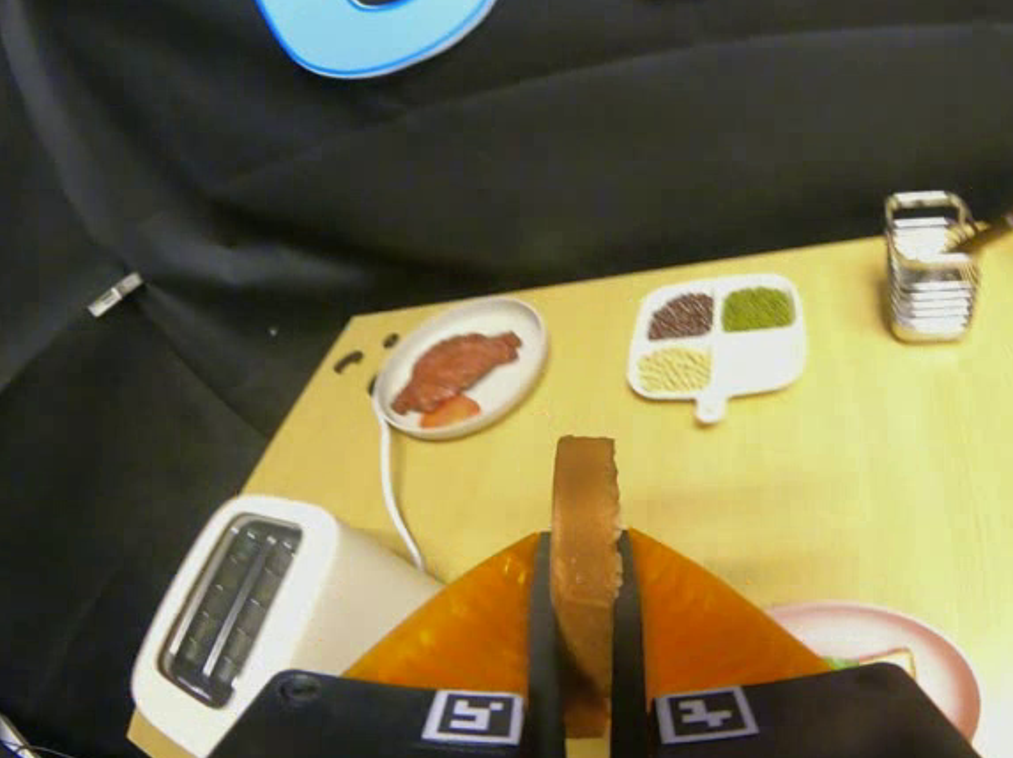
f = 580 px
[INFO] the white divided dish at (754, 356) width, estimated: 16.0 centimetres
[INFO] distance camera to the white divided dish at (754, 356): 48.1 centimetres
